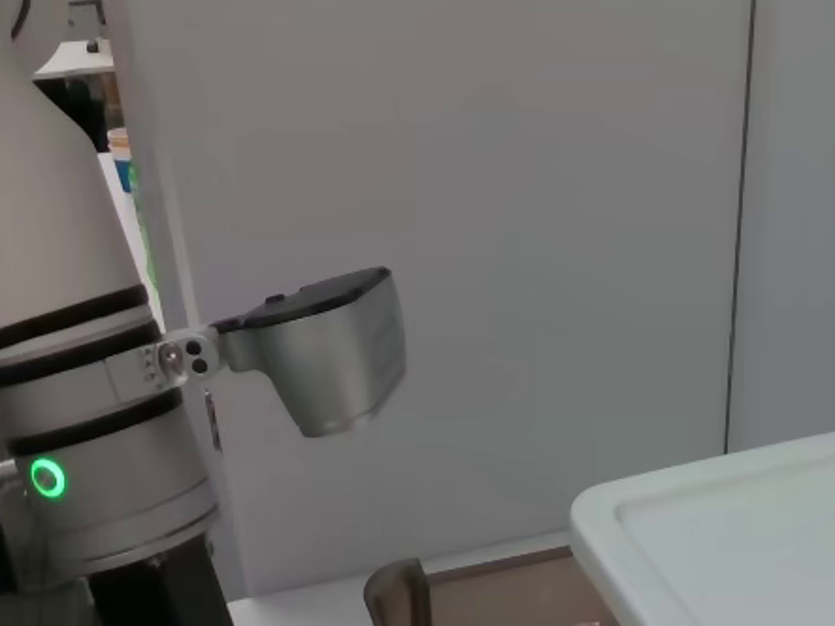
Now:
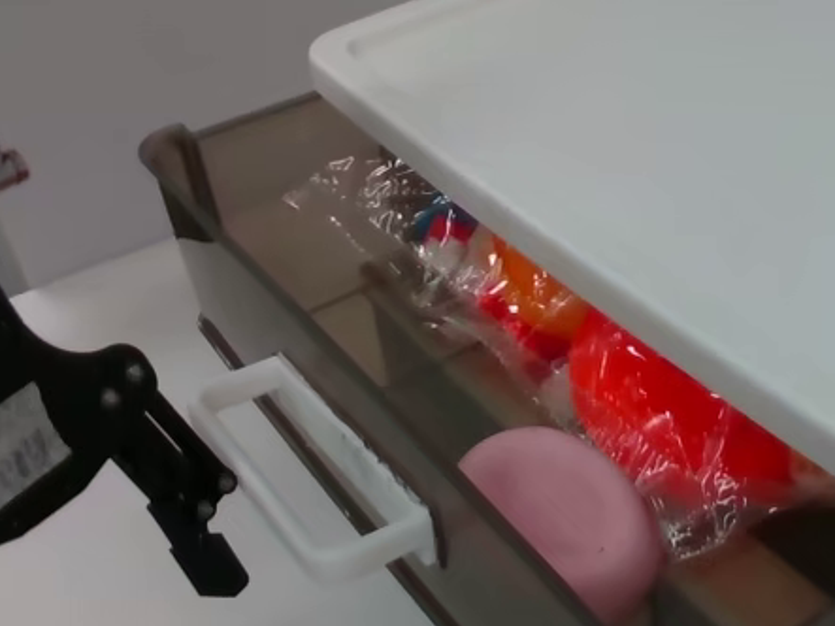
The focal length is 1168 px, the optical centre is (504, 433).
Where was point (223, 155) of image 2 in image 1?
[455, 604]
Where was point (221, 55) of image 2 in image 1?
[484, 409]
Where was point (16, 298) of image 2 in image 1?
[230, 606]
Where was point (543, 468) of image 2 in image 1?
out of view
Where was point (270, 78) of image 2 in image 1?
[527, 435]
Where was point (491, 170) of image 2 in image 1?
out of view
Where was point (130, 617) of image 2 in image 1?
out of view
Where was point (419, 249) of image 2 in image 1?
out of view
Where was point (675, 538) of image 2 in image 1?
out of view
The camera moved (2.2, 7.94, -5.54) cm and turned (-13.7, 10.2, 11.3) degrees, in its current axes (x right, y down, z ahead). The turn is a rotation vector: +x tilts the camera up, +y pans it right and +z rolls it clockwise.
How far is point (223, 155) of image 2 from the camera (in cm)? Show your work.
Match in image 1: (455, 604)
Lens distortion: small
Without the rotation = (455, 604) rotated by (13.7, -10.2, -11.3) degrees = (252, 352)
Parallax in y = 352 − 155 = 197 px
Pixels from centre = 352 − 433 = -81 px
Depth = (focal length × move down − pixels from centre × move ahead) / parallax = (1168 × 7.94 − (-81) × (-5.54)) / 197 = (9273.92 − 448.74) / 197 = 8825.18 / 197 = 44.8 cm
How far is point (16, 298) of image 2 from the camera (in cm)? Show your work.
Match in image 1: (230, 606)
Lens distortion: small
Without the rotation = (230, 606) rotated by (13.7, -10.2, -11.3) degrees = (18, 402)
Parallax in y = 402 − 298 = 104 px
Pixels from centre = 402 − 433 = -31 px
Depth = (focal length × move down − pixels from centre × move ahead) / parallax = (1168 × 7.94 − (-31) × (-5.54)) / 104 = (9273.92 − 171.74) / 104 = 9102.18 / 104 = 87.5 cm
